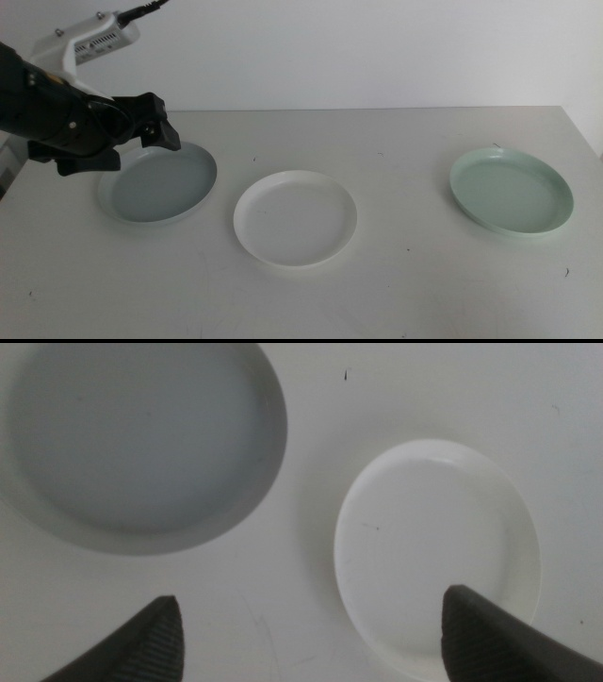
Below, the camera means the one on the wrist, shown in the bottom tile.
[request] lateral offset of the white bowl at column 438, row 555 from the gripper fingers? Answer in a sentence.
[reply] The lateral shift required before the jaws line up with the white bowl at column 438, row 555 is 10.7 cm to the right.
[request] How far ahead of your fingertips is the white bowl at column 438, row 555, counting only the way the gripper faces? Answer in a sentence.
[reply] In the gripper's forward direction, the gap from the tips to the white bowl at column 438, row 555 measures 20.9 cm.
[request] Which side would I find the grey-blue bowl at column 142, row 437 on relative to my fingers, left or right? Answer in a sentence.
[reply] Compared with the jaws, the grey-blue bowl at column 142, row 437 is off to the left.
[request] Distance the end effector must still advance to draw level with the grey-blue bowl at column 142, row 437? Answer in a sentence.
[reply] Along where the gripper points, the separation between its tips and the grey-blue bowl at column 142, row 437 is 18.6 cm.
